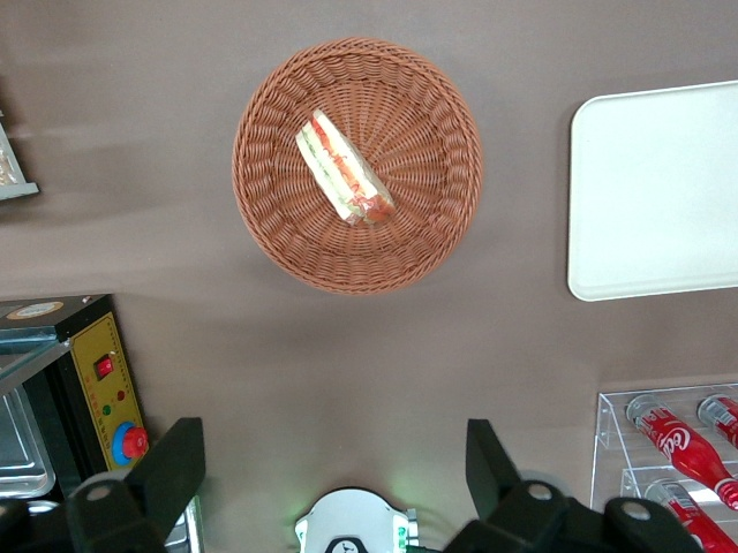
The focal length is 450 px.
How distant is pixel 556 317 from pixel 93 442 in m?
0.641

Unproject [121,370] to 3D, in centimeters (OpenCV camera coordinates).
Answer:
(-35.9, 12.6, 63.7)

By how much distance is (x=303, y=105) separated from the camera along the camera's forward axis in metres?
0.538

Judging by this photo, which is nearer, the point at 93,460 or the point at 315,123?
the point at 315,123

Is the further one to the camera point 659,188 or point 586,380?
point 586,380

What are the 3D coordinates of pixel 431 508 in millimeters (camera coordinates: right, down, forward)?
(99, 376, 740)

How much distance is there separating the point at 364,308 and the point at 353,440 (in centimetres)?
22.4

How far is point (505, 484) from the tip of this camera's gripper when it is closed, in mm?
69

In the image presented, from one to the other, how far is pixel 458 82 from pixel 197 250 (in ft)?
1.317

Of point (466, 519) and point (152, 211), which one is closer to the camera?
point (152, 211)

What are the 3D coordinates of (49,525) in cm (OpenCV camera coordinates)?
(-7.3, 5.5, 10.1)

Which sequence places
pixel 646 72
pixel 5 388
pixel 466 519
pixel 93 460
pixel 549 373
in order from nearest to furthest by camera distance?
pixel 5 388
pixel 646 72
pixel 93 460
pixel 549 373
pixel 466 519

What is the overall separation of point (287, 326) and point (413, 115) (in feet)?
1.086

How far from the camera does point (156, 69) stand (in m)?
0.539

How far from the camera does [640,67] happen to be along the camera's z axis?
0.532 metres

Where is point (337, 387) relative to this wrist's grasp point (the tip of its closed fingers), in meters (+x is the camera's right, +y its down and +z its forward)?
(-0.040, 0.105, 0.507)

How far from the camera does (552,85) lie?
0.540 meters

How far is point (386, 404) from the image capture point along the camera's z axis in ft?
2.229

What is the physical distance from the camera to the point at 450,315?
24.93 inches

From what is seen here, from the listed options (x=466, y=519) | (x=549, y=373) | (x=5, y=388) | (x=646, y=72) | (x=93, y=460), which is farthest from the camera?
(x=466, y=519)

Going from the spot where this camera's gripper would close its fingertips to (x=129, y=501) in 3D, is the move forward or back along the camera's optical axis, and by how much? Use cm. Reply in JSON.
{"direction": "back", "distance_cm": 6.1}

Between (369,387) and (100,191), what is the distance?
0.457m

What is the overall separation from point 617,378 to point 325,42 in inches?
23.87

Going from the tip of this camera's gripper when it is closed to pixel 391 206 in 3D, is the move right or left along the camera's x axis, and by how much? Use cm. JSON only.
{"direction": "right", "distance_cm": 3.5}

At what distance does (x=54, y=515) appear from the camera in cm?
10.4

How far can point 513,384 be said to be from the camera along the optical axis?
66.7cm

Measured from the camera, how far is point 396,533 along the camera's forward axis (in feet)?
2.258
